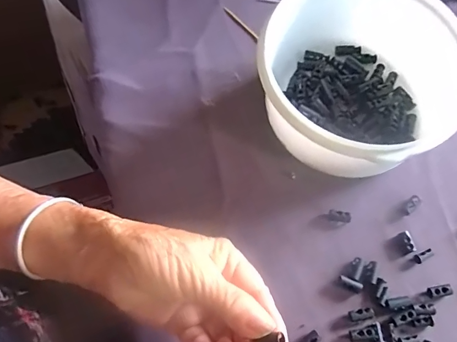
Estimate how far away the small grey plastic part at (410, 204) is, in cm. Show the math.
Opposite edges: (419, 196), (402, 213)
Real size ≈ 2.0 cm
Size in the image = √((419 − 402)² + (213 − 196)²) = 24 px
Focal length ≈ 390 px
Distance from the camera = focal length × real size ÷ size in the image = 390 × 2.0 ÷ 24 = 32.5 cm
